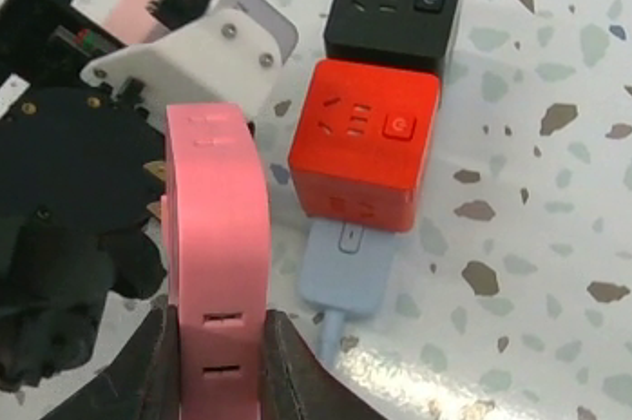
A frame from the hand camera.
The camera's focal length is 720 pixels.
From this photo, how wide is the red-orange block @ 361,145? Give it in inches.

2.3 inches

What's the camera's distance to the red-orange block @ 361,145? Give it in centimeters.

32.2 centimeters

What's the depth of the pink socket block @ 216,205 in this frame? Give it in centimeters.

12.4 centimeters

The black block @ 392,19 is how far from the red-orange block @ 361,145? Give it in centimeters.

6.8 centimeters

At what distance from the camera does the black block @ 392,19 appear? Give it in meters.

0.339 meters

